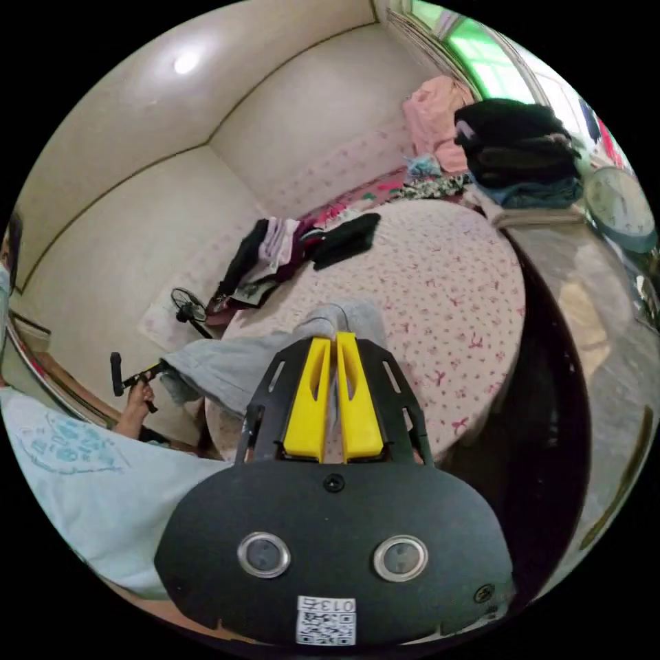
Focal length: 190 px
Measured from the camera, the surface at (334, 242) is 30.0 in away.
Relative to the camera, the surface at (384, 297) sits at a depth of 19.3 in.
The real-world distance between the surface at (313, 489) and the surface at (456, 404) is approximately 11.8 in.
